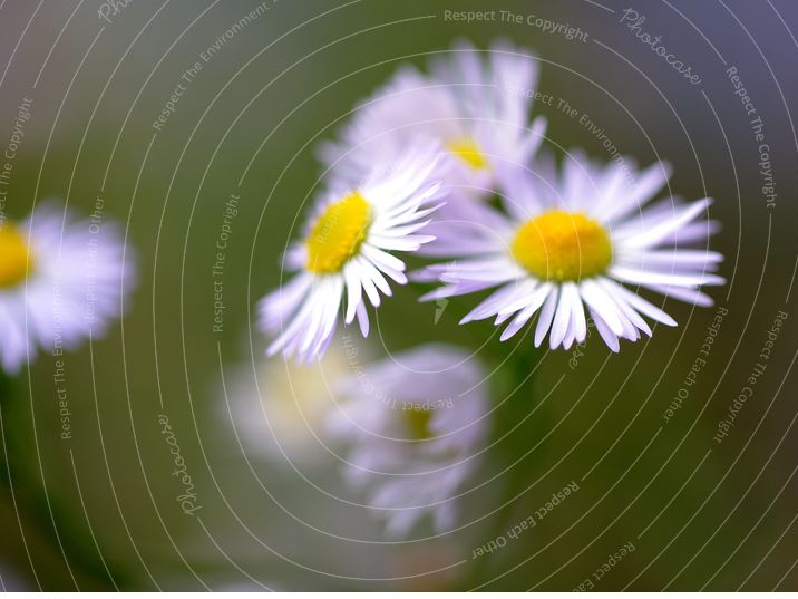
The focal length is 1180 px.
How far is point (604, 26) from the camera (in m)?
0.099
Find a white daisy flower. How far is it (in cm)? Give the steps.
Pixel: (575, 251)
Edges: (417, 276), (718, 253)
Size in the image = sqrt((718 - 417)^2 + (276 - 253)^2) = 302 px
Physical size ≈ 2.1 cm
Distance = focal length * physical size / size in the image = 1180 * 2.1 / 302 = 8.2 cm
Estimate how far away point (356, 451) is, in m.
0.094
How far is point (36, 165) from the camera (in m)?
0.097
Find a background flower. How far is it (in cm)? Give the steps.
Pixel: (449, 116)
Edges: (320, 150), (534, 94)
Size in the image = sqrt((534 - 320)^2 + (150 - 94)^2) = 221 px
Physical size ≈ 1.7 cm
Distance = focal length * physical size / size in the image = 1180 * 1.7 / 221 = 9.1 cm
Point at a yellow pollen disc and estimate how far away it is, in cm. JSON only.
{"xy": [562, 247], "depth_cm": 8.0}
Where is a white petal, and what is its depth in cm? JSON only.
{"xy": [546, 316], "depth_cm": 7.7}
